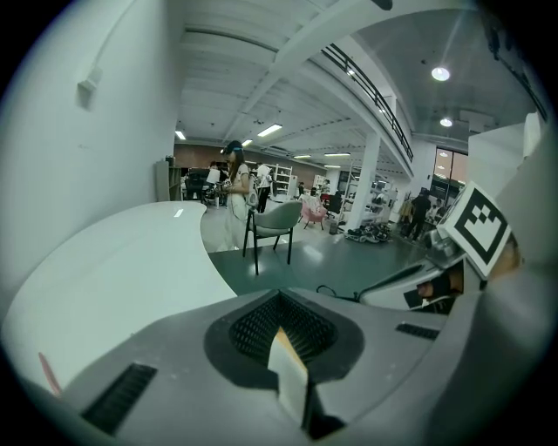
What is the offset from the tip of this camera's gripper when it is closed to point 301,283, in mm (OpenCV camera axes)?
(233, 546, 1147)

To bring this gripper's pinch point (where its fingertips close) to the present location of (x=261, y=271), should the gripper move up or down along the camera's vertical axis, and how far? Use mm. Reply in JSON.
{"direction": "down", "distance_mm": 449}

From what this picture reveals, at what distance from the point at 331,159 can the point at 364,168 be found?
2399mm

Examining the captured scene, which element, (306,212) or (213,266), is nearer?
(213,266)

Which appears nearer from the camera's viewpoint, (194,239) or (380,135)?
(194,239)

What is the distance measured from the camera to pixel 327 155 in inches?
174.60

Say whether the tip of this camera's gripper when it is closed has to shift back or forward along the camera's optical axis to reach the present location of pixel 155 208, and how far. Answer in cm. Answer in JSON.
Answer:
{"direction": "forward", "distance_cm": 43.3}

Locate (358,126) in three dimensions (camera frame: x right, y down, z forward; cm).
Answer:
(178.5, -215.5, 222.3)

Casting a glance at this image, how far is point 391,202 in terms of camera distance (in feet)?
14.952

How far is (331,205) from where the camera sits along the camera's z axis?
449.1 cm

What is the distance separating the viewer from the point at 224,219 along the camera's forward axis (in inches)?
120.46

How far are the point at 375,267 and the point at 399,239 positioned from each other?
2.573 meters

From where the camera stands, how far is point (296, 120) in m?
2.963

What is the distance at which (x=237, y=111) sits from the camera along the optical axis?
2.510 metres

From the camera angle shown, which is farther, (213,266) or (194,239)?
(194,239)

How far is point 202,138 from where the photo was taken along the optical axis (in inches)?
161.08

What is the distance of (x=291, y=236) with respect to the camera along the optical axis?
1.477 metres

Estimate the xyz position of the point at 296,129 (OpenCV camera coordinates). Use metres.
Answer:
(0.575, -2.961, 3.543)

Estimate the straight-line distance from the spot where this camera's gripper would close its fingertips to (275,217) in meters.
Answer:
1.006

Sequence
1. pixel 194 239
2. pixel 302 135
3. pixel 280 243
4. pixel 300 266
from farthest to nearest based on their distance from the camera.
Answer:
pixel 302 135 > pixel 280 243 > pixel 300 266 > pixel 194 239

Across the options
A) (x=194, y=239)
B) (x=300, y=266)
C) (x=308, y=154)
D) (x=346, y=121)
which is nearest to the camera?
(x=194, y=239)

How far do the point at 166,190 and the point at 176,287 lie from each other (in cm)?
138.3

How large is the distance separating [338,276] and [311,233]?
1.826m

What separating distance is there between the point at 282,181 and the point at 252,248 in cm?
365.4

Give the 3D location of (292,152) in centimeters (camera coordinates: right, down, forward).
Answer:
(59.9, -286.4, 484.7)

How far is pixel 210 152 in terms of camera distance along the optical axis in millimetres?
4415

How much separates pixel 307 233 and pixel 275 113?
10.100ft
